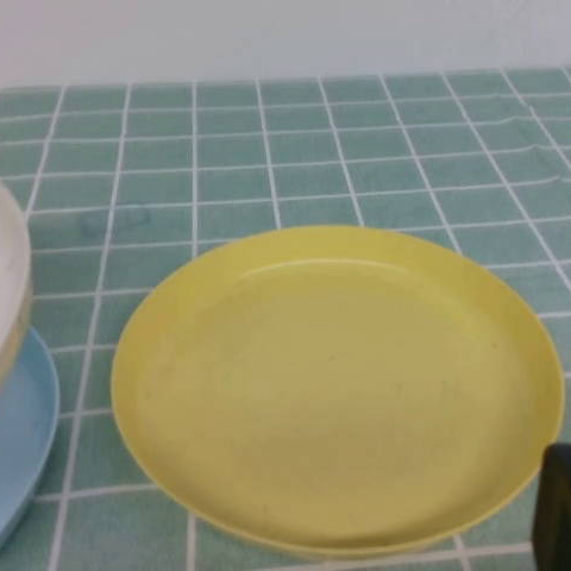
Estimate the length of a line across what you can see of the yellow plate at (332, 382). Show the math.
Real size ≈ 18.6 cm
Opposite edges: (111, 391), (564, 391)
Size in the image = 564 - 111 = 453 px
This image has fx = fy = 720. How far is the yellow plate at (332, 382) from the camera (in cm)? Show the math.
Depth = focal length · real size / size in the image = 720 · 18.6 / 453 = 29.6 cm
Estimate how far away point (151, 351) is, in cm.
32.7
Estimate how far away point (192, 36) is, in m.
0.50
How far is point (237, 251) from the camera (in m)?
0.37
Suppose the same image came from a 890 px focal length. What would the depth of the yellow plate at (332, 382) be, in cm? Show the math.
Depth = focal length · real size / size in the image = 890 · 18.6 / 453 = 36.5 cm
